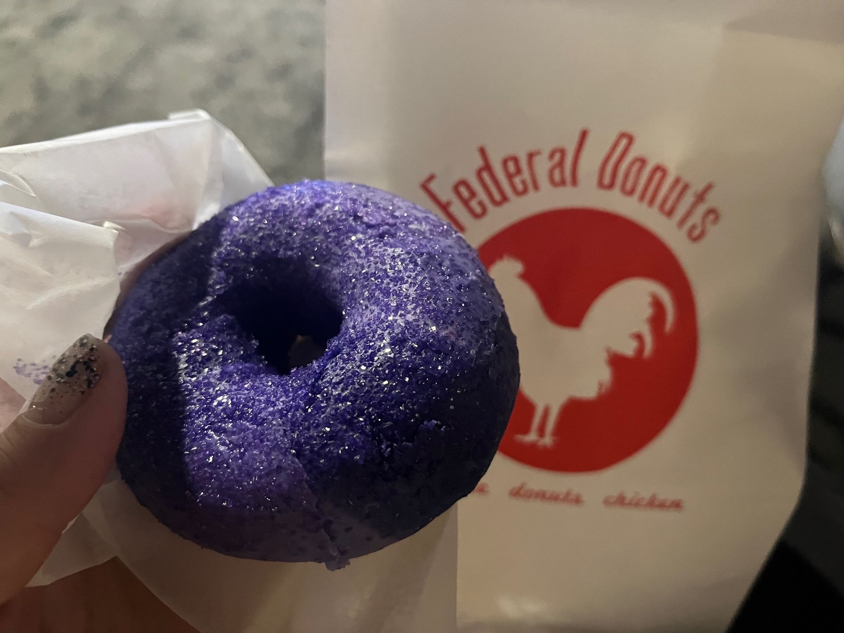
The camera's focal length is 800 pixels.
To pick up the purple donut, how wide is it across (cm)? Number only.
8.0

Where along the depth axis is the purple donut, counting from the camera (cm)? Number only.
14.8

